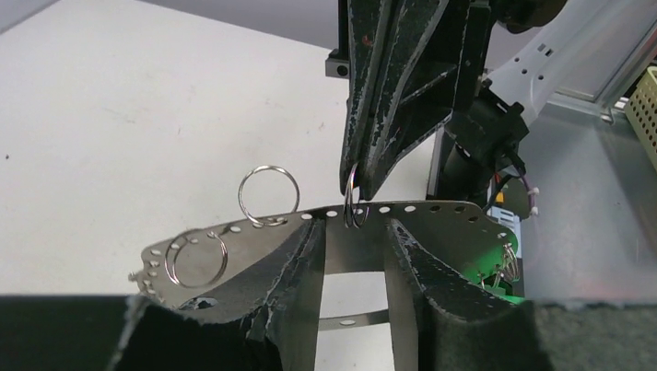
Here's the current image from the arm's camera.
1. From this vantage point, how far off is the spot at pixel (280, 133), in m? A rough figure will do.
0.58 m
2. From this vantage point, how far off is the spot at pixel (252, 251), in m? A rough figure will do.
0.18 m
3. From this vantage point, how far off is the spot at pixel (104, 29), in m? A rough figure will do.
0.69 m
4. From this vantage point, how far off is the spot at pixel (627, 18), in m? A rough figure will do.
0.38 m
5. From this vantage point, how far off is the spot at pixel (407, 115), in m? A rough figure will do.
0.17 m
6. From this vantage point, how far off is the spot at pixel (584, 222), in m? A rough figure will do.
0.52 m
